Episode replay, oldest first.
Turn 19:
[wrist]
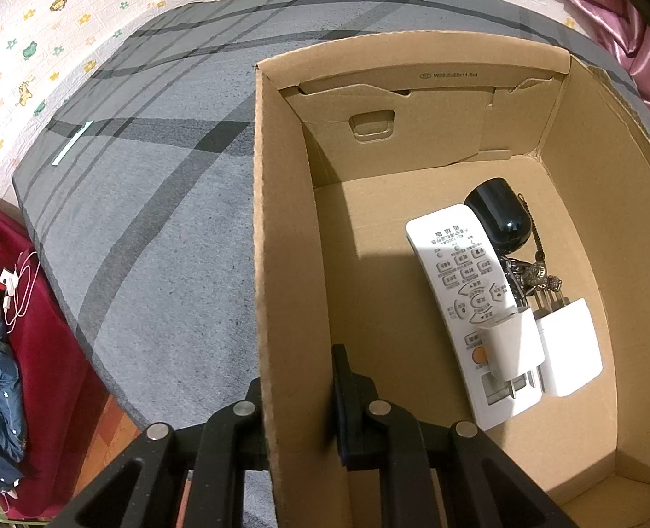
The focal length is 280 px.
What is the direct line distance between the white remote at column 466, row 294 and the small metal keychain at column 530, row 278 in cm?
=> 5.9 centimeters.
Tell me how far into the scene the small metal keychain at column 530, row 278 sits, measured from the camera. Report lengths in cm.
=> 15.3 centimeters.
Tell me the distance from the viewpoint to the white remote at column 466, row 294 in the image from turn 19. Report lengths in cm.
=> 14.5 centimeters.
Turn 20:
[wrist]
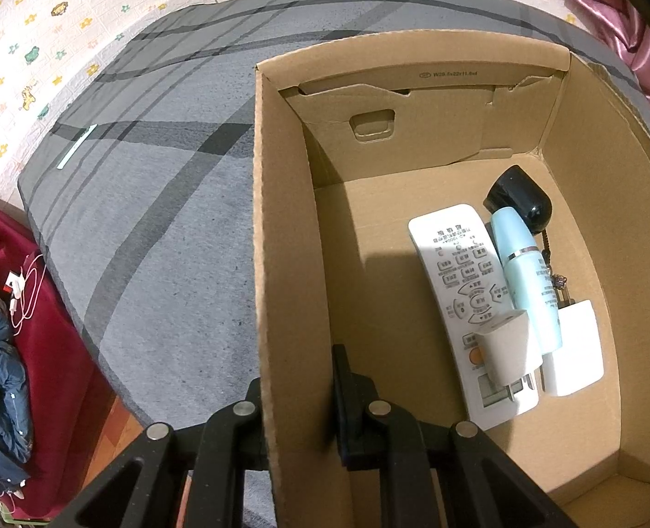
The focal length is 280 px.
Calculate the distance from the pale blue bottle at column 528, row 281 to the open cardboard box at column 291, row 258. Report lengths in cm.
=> 12.5 centimeters.
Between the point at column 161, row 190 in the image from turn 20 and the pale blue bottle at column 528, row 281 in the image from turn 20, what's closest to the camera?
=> The pale blue bottle at column 528, row 281 in the image from turn 20.
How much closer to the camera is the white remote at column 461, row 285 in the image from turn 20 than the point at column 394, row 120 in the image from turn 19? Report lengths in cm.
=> 2.2 centimeters.
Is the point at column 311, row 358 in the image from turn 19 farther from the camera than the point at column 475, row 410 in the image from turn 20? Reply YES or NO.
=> NO.
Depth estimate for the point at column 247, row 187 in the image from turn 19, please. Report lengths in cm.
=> 24.2 centimeters.
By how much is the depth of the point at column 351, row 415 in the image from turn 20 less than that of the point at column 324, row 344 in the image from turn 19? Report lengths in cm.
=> 2.5 centimeters.
